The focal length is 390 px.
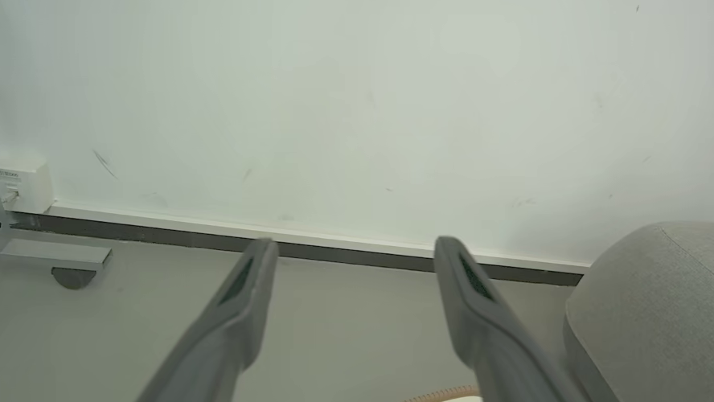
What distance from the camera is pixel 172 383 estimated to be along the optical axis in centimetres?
6.5

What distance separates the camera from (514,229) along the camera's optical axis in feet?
2.856

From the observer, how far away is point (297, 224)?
2.678 feet

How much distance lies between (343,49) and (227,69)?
19.5cm

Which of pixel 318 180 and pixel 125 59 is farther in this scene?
pixel 318 180

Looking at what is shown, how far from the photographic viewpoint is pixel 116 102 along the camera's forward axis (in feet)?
2.153

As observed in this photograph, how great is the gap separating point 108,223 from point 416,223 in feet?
2.058

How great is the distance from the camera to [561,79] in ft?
2.320

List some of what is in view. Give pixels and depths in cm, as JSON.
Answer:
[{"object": "small white box", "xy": [22, 184], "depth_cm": 66.4}]

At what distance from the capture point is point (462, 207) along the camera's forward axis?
32.64 inches

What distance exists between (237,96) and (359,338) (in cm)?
48.1

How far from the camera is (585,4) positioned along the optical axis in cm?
64.8

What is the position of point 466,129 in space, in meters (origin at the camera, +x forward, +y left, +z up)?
(0.740, -0.204, 0.132)

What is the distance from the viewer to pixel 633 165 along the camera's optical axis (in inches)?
31.90

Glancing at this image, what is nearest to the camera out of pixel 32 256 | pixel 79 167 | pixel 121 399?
pixel 121 399

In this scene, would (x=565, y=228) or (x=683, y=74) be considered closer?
(x=683, y=74)

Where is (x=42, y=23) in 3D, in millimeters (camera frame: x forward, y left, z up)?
(586, 489, 277)

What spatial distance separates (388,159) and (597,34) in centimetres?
41.0
